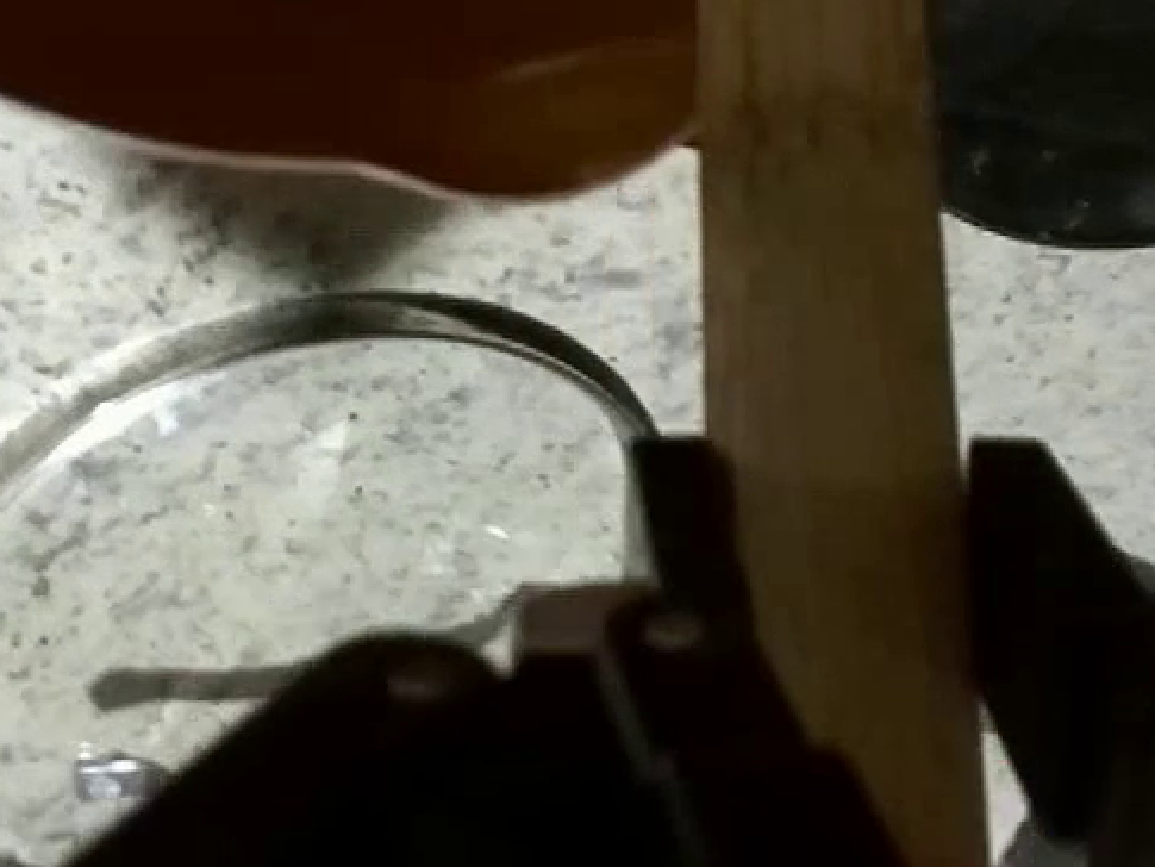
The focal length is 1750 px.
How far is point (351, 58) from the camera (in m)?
0.245
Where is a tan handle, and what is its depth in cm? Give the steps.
Location: (825, 272)
Edges: (703, 218), (936, 201)
Size in the image = √((936 − 703)² + (218 − 201)²) = 234 px
Real size ≈ 2.3 cm
Distance = focal length × real size / size in the image = 1750 × 2.3 / 234 = 17.2 cm
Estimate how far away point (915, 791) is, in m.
0.151
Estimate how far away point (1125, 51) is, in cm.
45.4
